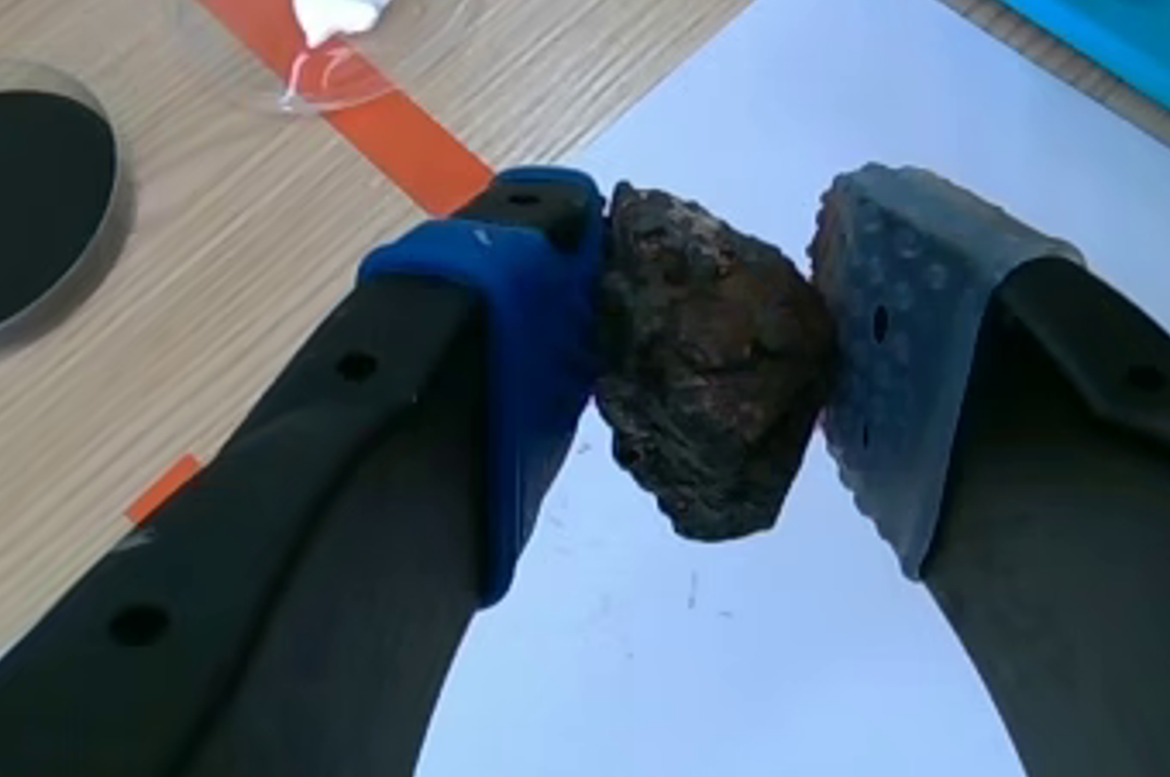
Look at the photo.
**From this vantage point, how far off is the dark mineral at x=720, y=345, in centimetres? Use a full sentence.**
Along the camera's viewing axis, the dark mineral at x=720, y=345 is 14.0 centimetres out.

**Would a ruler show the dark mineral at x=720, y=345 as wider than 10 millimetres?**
Yes

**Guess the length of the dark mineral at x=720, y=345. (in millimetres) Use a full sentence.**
Physically, the dark mineral at x=720, y=345 is about 35 millimetres in length.

